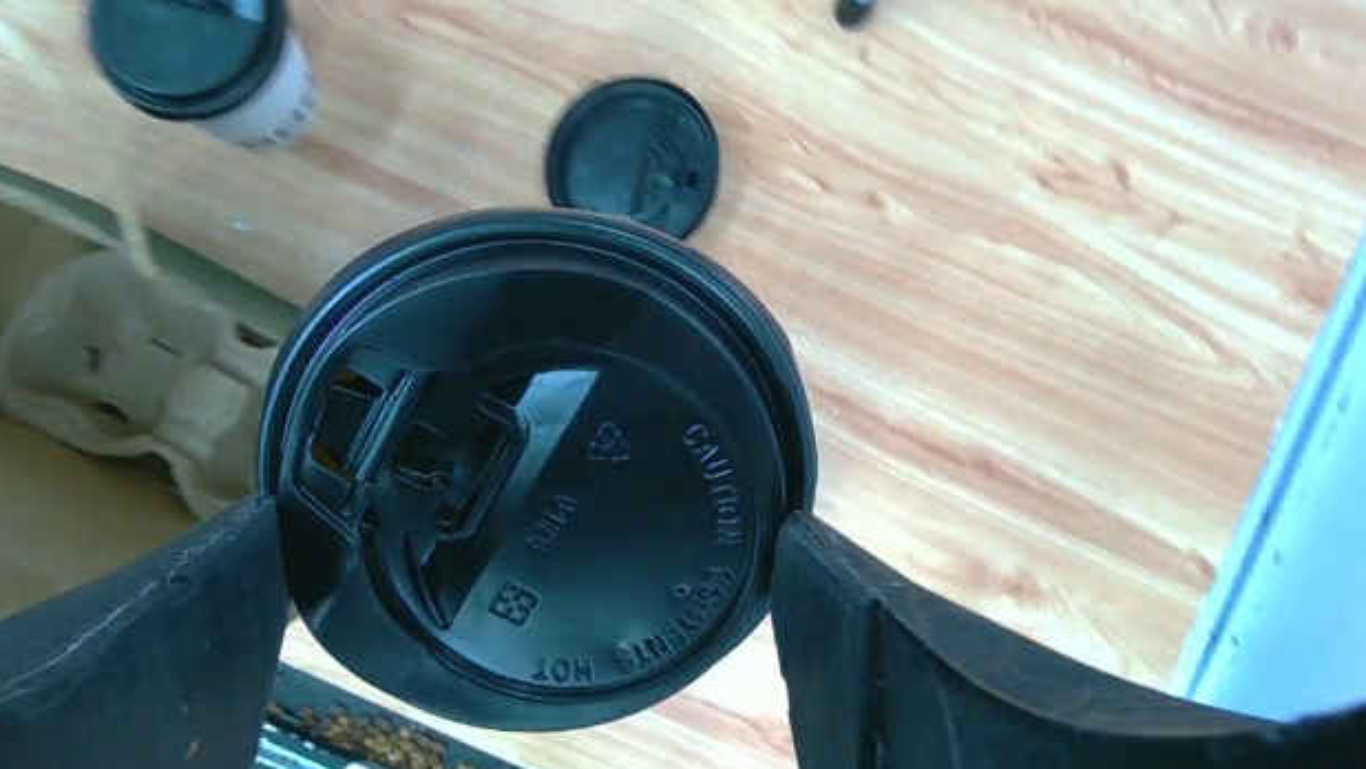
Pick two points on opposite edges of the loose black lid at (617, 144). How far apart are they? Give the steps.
Actual size: about 9.0 cm
Opposite edges: (554, 128), (718, 172)
Size in the image = sqrt((718 - 554)^2 + (172 - 128)^2) = 170 px
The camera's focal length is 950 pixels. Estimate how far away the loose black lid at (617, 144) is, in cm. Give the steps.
Distance from the camera = focal length * actual size / size in the image = 950 * 9.0 / 170 = 50.3 cm
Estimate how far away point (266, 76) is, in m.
0.419
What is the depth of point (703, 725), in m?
0.528
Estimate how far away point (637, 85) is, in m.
0.495
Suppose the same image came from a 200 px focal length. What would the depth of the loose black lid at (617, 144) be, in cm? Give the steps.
Distance from the camera = focal length * actual size / size in the image = 200 * 9.0 / 170 = 10.6 cm
